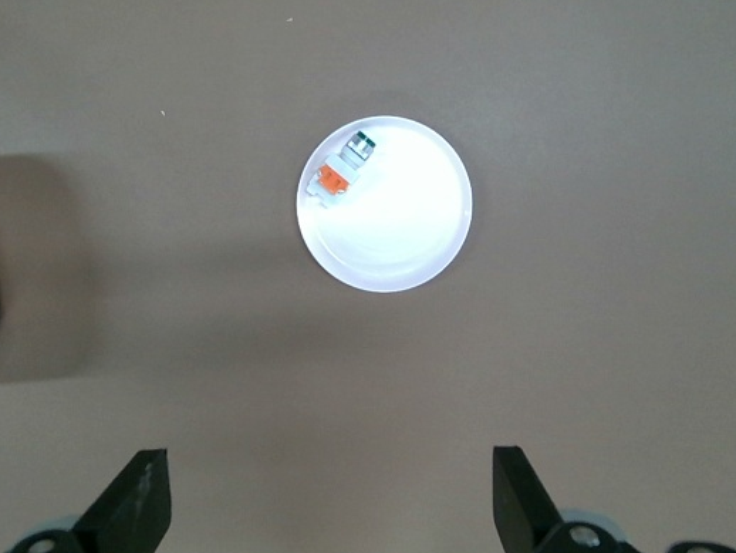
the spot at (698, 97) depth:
22.1 in
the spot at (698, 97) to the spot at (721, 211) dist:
4.8 in
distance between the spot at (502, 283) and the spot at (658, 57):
11.1 in
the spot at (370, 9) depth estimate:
21.9 in
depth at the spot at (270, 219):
23.6 in
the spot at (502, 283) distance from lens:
23.7 in
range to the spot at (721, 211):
22.9 in
